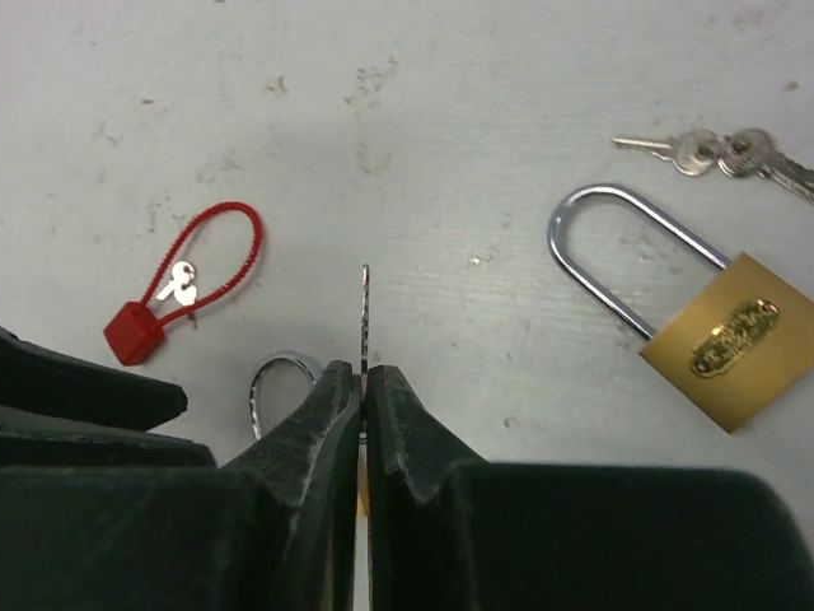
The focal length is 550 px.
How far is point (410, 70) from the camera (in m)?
0.311
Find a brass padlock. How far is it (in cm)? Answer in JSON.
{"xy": [749, 336], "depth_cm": 20.9}
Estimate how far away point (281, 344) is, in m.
0.331
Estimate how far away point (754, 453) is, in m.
0.217
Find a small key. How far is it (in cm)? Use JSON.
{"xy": [749, 155], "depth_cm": 22.8}
